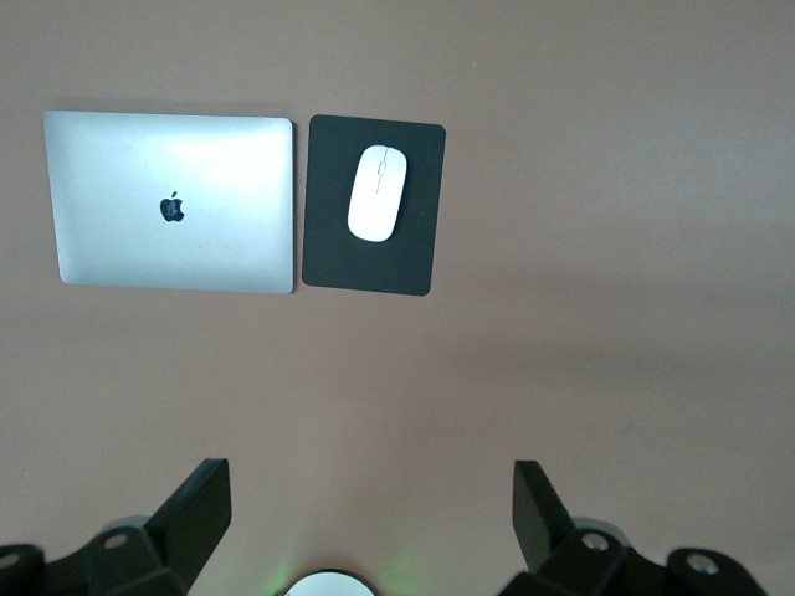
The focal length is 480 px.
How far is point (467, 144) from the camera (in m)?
0.575
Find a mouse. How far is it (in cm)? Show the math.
Pixel: (379, 180)
Edges: (367, 240), (386, 147)
Size in pixels = √((386 - 367)² + (240 - 147)²) = 95 px
Physical size ≈ 11.2 cm
Depth = focal length · physical size / size in pixels = 480 · 11.2 / 95 = 56.6 cm
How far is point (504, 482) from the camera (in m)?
0.665
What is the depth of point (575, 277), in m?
0.605
